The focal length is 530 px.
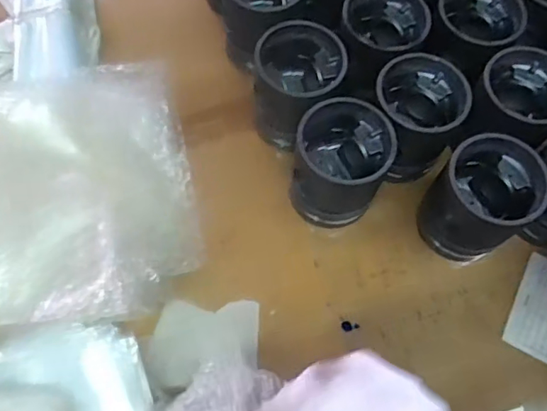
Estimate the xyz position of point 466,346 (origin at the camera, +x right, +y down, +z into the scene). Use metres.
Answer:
(0.194, 0.141, 0.532)

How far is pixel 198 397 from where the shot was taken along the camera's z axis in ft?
1.197

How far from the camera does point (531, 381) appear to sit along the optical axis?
52.0 cm

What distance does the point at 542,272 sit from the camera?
1.844 feet

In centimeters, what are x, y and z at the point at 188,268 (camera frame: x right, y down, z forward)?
(-7.6, 5.6, 47.6)

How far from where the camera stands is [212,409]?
35.1cm

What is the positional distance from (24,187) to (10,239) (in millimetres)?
47

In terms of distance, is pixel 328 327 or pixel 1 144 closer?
pixel 1 144

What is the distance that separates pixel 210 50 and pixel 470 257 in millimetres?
425

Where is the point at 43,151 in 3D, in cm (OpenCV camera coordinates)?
(-20.6, -4.8, 47.4)

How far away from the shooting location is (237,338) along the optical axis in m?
0.517

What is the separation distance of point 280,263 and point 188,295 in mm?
99

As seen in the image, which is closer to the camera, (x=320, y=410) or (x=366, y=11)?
(x=320, y=410)

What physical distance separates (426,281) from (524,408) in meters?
0.147

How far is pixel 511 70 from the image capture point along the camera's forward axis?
57.3cm

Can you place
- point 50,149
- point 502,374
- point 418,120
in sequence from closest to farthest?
point 50,149, point 502,374, point 418,120

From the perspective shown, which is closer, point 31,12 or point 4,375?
point 4,375

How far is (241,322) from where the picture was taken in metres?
0.525

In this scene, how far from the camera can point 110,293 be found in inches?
16.94

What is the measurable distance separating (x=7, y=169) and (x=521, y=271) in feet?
1.718

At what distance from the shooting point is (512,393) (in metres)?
0.513

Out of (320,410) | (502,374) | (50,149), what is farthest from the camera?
(502,374)

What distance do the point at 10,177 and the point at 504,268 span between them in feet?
1.634
